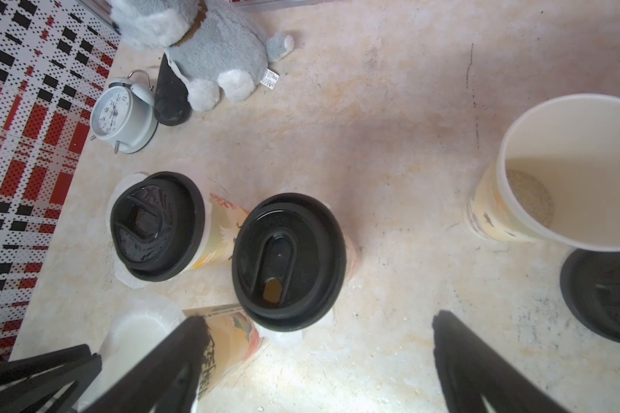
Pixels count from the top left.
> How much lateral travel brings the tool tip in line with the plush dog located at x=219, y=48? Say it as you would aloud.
left six inches
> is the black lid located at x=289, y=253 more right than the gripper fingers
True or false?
false
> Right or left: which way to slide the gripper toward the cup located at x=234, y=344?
left
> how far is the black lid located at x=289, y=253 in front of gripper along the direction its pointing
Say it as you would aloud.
three inches
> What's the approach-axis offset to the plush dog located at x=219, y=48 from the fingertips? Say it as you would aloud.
fourteen inches
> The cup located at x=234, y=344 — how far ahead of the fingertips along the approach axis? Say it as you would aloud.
four inches
